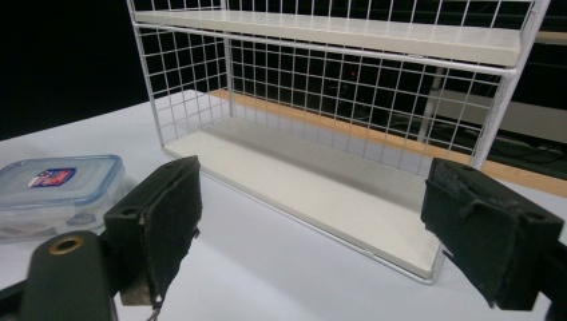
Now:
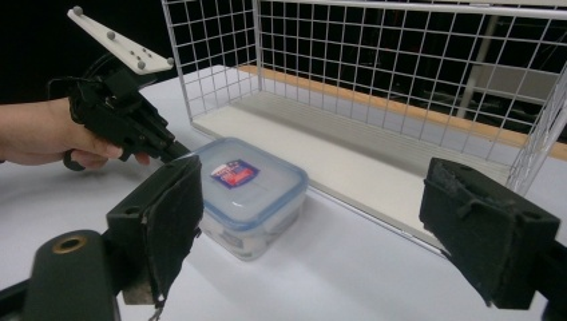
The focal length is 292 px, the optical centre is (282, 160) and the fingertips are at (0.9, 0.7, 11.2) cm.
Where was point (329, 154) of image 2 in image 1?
[297, 178]
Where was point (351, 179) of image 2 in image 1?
[317, 202]
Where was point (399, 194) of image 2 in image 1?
[363, 215]
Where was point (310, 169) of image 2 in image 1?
[279, 193]
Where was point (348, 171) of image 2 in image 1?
[315, 195]
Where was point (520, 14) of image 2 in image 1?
[453, 66]
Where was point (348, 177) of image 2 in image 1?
[315, 200]
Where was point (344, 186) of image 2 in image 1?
[311, 209]
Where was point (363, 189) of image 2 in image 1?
[329, 211]
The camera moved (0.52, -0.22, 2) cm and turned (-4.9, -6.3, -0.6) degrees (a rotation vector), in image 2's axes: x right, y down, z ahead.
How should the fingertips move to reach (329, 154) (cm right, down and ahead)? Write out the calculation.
Same point in image 1: (297, 178)
Lens distortion: small
Corrected for the turn = (297, 178) rotated by (4.9, 6.3, 0.6) degrees = (329, 153)
Shift in y = 153 - 154 = -1 px, too small to triangulate
Depth ~ 35.9 cm
Right of the camera = (x - centre x) * depth / focal length = (329 - 282) * 35.9 / 292 = 5.8 cm
Down from the camera = (y - centre y) * depth / focal length = (154 - 160) * 35.9 / 292 = -0.7 cm
Offset = (right, down, depth) - fingertips = (5.8, -0.7, 35.9) - (0.9, 0.7, 11.2) = (4.9, -1.4, 24.7) cm
Between the fingers? no
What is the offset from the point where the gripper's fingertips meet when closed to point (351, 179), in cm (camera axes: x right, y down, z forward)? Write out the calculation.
Same point in image 1: (317, 202)
Lens distortion: small
Corrected for the turn = (317, 202) rotated by (4.9, 6.3, 0.6) degrees = (349, 178)
Shift in x = 349 - 351 = -2 px, too small to triangulate
Depth ~ 31.7 cm
Right of the camera = (x - centre x) * depth / focal length = (351 - 282) * 31.7 / 292 = 7.5 cm
Down from the camera = (y - centre y) * depth / focal length = (179 - 160) * 31.7 / 292 = 2.1 cm
Offset = (right, down, depth) - fingertips = (7.5, 2.1, 31.7) - (0.9, 0.7, 11.2) = (6.6, 1.4, 20.5) cm
Between the fingers? no
